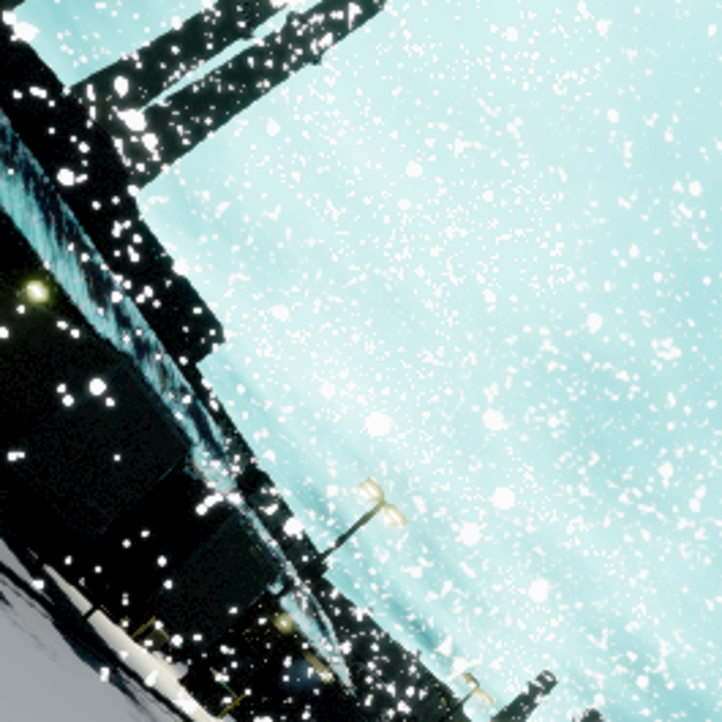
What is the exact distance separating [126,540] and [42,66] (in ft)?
53.9

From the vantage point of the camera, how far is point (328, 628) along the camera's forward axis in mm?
56430

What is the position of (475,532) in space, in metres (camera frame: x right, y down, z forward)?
(0.90, 1.38, 6.65)

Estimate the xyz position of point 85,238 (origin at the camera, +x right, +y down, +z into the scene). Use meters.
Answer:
(-8.94, -3.57, 32.22)

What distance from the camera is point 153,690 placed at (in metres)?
22.6

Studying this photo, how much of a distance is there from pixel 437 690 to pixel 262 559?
131 ft

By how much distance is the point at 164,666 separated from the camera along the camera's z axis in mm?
32241

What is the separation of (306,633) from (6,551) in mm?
29997

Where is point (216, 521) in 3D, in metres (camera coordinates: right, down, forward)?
(-3.22, 3.83, 20.12)

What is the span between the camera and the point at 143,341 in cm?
3274

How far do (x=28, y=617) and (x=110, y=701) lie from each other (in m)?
2.31

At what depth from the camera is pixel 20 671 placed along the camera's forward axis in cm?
1295

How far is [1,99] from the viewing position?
29.8 m

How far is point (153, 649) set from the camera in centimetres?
3264

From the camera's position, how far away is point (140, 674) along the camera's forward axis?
72.8 feet

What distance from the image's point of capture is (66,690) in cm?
1452
